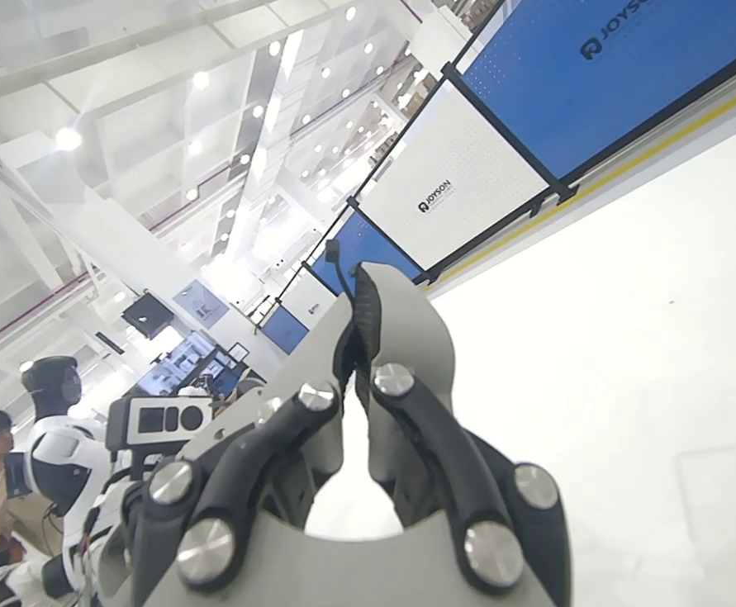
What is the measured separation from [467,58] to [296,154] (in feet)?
23.852

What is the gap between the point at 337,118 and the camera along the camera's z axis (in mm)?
8724

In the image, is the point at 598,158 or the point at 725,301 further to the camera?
the point at 598,158

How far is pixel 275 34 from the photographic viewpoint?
6626mm

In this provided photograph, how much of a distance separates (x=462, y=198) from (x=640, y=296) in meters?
2.510

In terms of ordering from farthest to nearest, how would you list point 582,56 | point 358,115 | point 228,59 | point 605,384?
point 358,115 > point 228,59 > point 582,56 > point 605,384

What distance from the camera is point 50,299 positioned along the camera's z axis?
700.1 centimetres

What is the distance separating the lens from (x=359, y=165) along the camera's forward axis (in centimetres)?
895.7

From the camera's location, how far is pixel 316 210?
28.977 ft

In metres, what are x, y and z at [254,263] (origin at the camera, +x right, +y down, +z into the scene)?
(-2.614, -0.942, 8.802)

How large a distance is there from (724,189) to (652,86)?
207.5 cm

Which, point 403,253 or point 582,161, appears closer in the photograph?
point 582,161

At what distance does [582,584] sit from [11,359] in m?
9.656

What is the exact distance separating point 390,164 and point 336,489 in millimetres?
2588

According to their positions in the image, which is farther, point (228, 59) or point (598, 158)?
point (228, 59)

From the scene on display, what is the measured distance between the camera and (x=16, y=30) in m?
4.856

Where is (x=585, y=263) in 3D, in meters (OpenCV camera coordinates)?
(0.226, -0.041, 0.386)

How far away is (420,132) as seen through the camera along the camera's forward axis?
8.102 feet

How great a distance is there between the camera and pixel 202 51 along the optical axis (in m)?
6.088

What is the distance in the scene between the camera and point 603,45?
1.772m

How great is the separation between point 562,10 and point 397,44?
846.2 cm

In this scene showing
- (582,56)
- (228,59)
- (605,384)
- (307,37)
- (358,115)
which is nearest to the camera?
(605,384)

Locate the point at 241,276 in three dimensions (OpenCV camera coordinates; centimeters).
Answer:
(-290.4, -64.2, 872.0)
